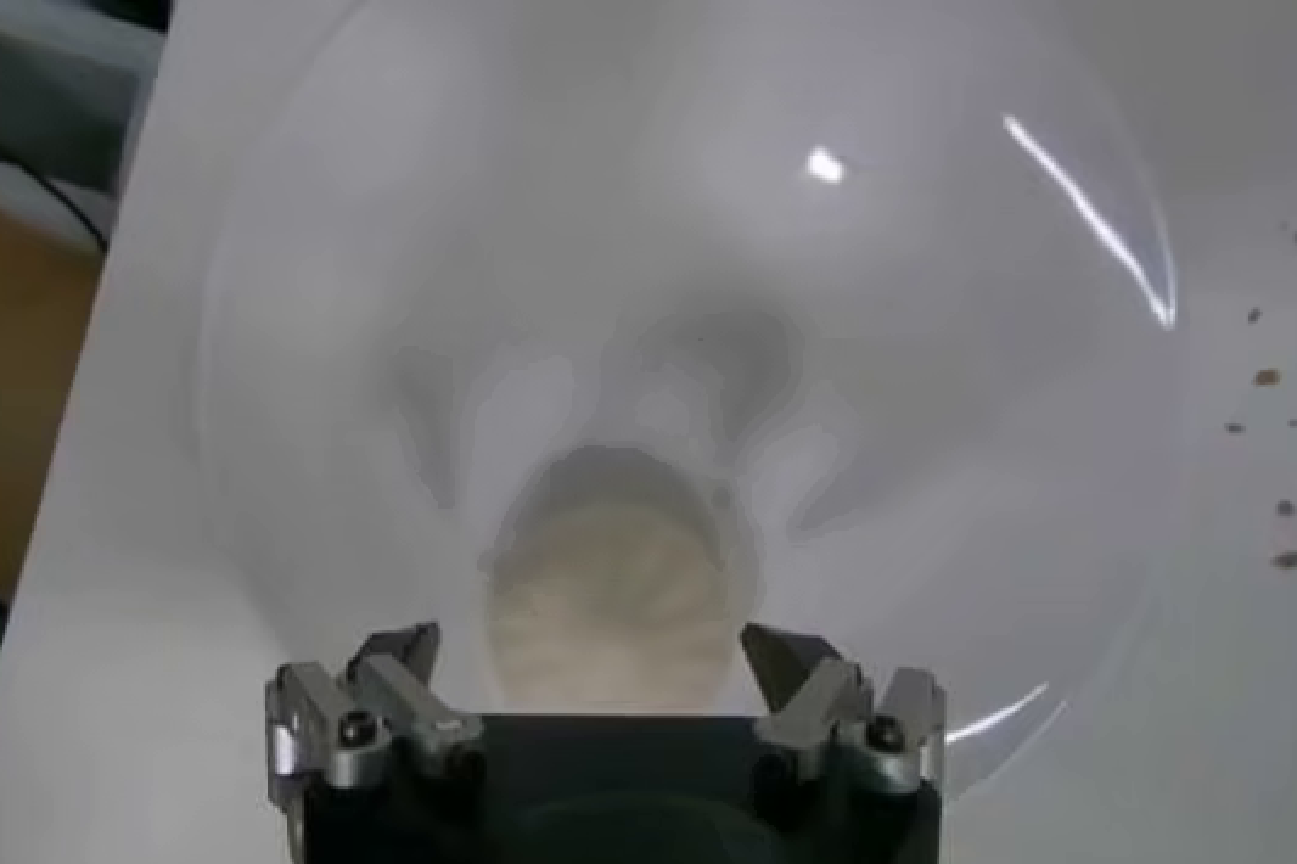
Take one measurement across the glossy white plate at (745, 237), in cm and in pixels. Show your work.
Real span ~ 32.9 cm
Opposite edges: (215, 262), (1176, 431)
Span in the image = sqrt((1176 - 215)**2 + (431 - 262)**2) = 976 px
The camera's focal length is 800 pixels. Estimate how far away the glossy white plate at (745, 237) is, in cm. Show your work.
Depth = focal length * real span / span in the image = 800 * 32.9 / 976 = 27.0 cm
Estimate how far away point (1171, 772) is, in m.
0.28
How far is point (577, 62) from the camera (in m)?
0.27
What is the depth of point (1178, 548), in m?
0.28
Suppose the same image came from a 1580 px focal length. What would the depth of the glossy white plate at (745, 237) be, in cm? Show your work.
Depth = focal length * real span / span in the image = 1580 * 32.9 / 976 = 53.3 cm
